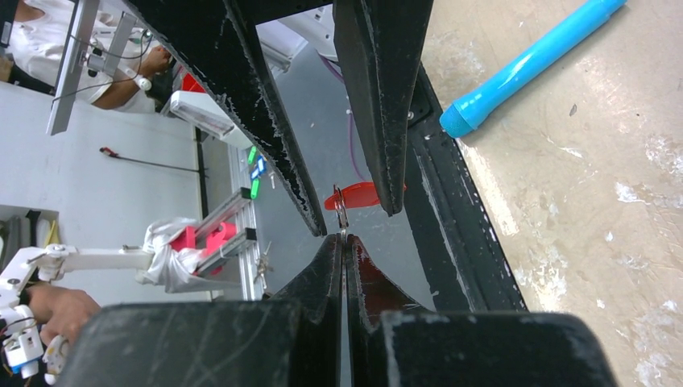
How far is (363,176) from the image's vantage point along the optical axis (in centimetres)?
61.3

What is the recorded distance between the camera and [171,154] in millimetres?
2874

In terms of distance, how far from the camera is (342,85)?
0.69 meters

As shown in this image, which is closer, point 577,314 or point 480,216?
point 577,314

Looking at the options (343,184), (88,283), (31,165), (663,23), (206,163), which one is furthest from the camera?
(206,163)

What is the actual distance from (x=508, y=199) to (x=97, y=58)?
1151 millimetres

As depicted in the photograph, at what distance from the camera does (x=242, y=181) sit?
89.7 cm

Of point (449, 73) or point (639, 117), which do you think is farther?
point (449, 73)

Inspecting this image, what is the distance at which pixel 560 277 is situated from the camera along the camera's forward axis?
1.282 feet

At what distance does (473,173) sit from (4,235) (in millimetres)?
2385

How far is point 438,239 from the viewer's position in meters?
0.49

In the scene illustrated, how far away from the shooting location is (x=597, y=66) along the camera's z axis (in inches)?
15.68

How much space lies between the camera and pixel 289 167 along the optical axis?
0.330 feet

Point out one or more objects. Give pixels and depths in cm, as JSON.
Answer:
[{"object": "red key tag", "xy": [353, 197], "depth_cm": 14.3}]

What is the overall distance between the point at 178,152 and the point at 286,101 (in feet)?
8.09

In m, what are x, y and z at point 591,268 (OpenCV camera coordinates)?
(0.262, 0.076, 0.372)

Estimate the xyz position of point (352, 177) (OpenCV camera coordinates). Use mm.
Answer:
(8, -37, 632)

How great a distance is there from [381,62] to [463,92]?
1.550 ft
